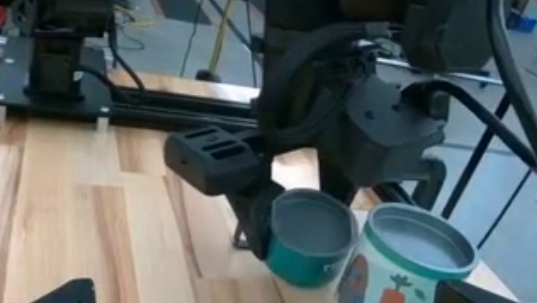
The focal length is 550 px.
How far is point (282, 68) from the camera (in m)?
0.31
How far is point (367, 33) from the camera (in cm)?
28.0
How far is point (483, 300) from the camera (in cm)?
9.2
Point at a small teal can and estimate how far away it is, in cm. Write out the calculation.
Location: (315, 227)
Endpoints: (308, 287), (316, 190)
Size in pixels = √((316 - 308)² + (287 - 190)²) = 97 px
Actual size ≈ 6.9 cm
Distance = focal length · actual size / size in pixels = 550 · 6.9 / 97 = 39.1 cm
